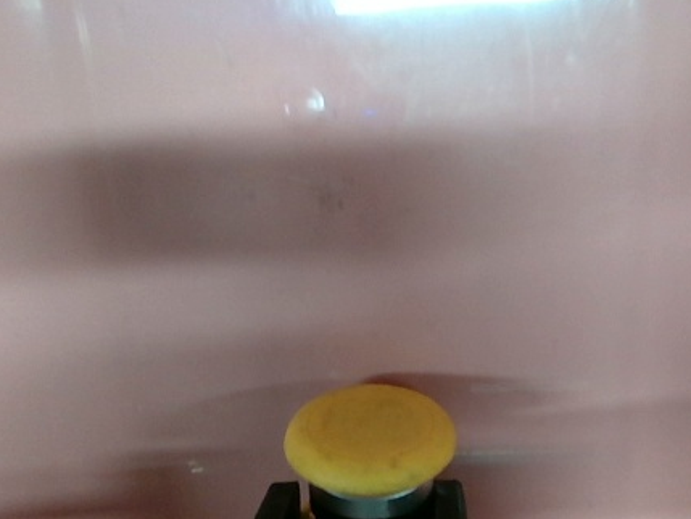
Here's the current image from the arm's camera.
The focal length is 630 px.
The depth at the button located at (371, 447) is 13.8 centimetres.
The surface at (2, 269) has a depth from the camera of 16.8 centimetres.
In camera coordinates, the surface at (281, 123) has a depth of 15.2 centimetres.
Along the camera's viewing axis, the surface at (574, 163) is 14.8 centimetres out.
In camera coordinates, the surface at (203, 44) has a depth of 14.9 centimetres.
From the lens, the surface at (100, 352) is about 17.2 centimetres away.
From the lens, the surface at (625, 121) is about 14.4 centimetres away.
The range from the camera to the surface at (406, 145) is 15.1 centimetres.
